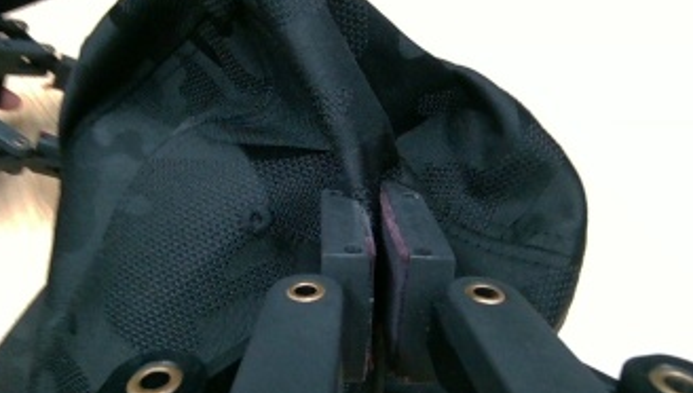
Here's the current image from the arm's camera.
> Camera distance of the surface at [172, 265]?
11 cm
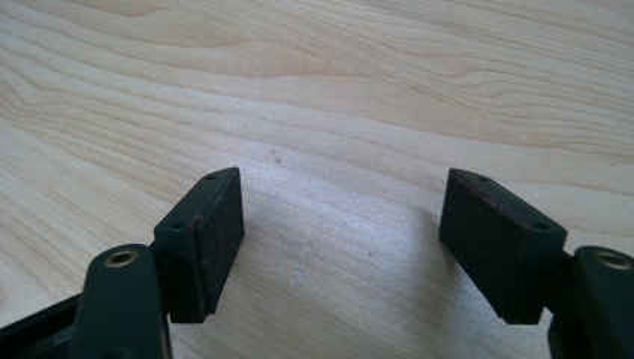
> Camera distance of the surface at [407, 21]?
16 cm
